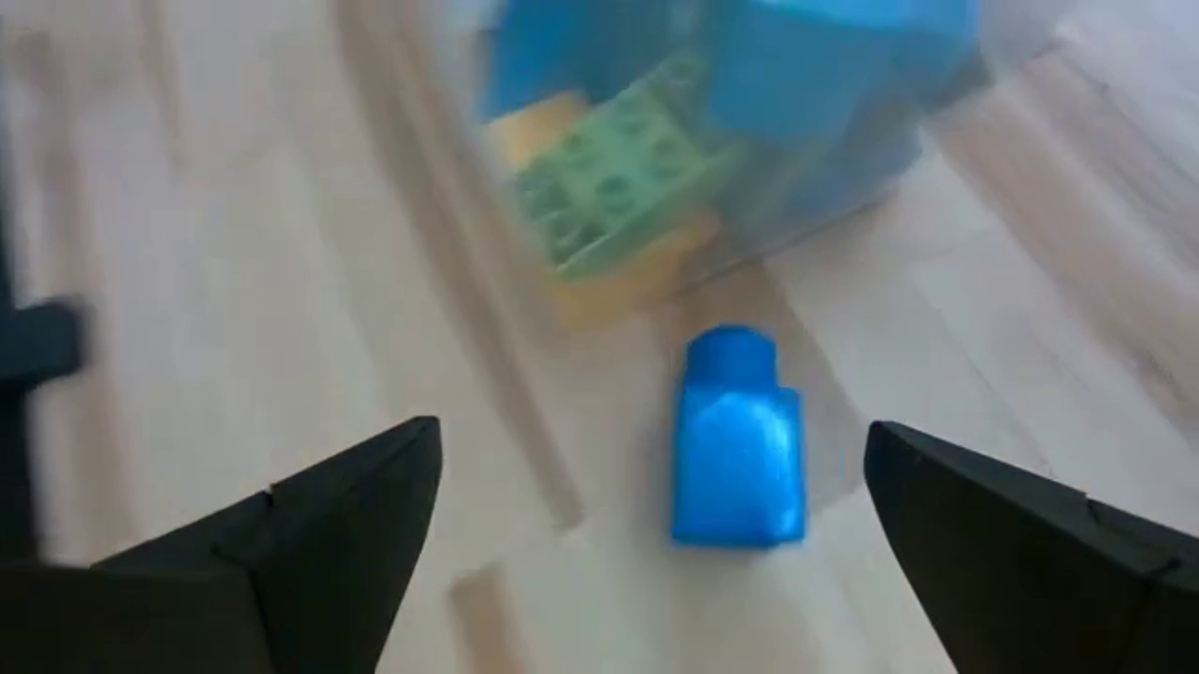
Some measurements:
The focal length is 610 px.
Q: Can I get the width of the blue block seen at column 739, row 427 (centimeters)?
A: 3.3 centimeters
Q: Report the depth value at the blue block seen at column 739, row 427. Use centimeters.
A: 15.6 centimeters
Q: How long is it, the blue block seen at column 739, row 427 (centimeters)?
A: 5.9 centimeters
